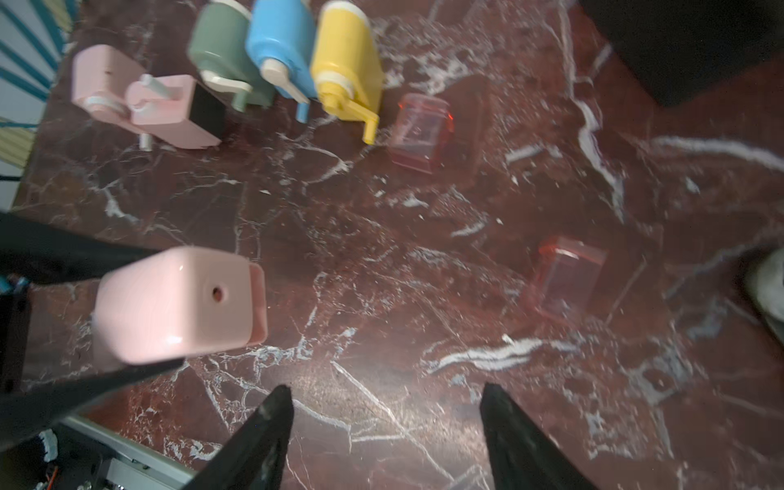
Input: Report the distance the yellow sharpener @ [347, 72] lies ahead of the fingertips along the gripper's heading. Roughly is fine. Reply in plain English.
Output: Along the tool axis, the yellow sharpener @ [347, 72] sits beyond the tool tip by 0.21 m.
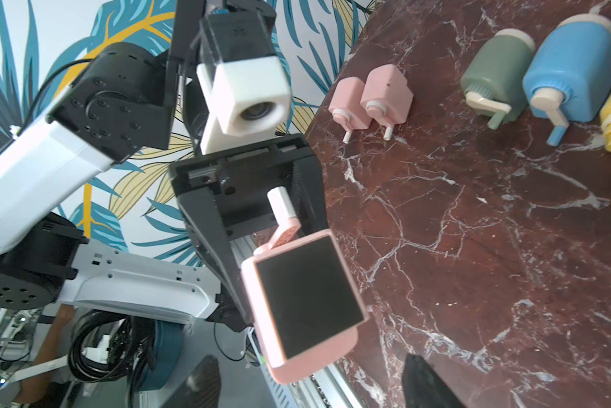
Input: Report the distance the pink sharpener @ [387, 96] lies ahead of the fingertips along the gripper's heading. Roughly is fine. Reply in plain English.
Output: Along the tool axis, the pink sharpener @ [387, 96] sits beyond the tool tip by 0.43 m.
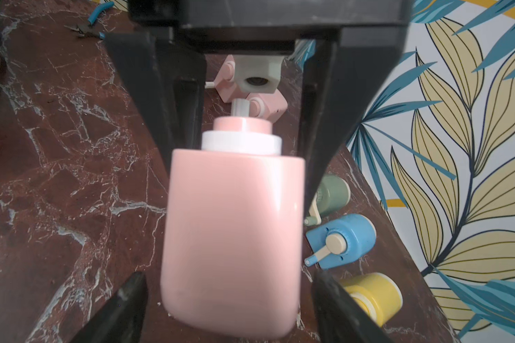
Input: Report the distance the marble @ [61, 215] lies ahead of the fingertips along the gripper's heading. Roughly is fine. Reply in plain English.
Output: Along the tool axis, the marble @ [61, 215] sits beyond the tool tip by 0.13 m.
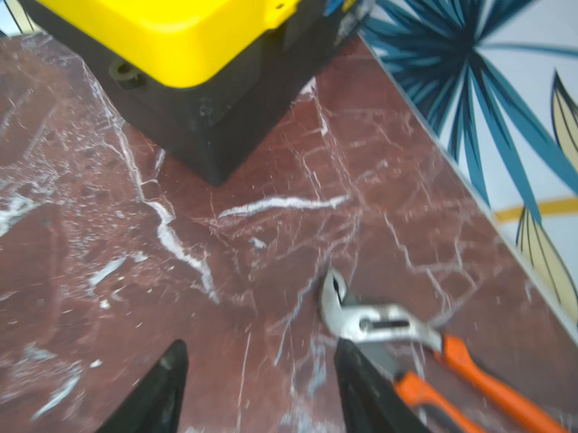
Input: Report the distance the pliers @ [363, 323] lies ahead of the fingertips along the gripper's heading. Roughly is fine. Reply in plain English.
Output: Along the tool axis, the pliers @ [363, 323] sits beyond the tool tip by 0.07 m.
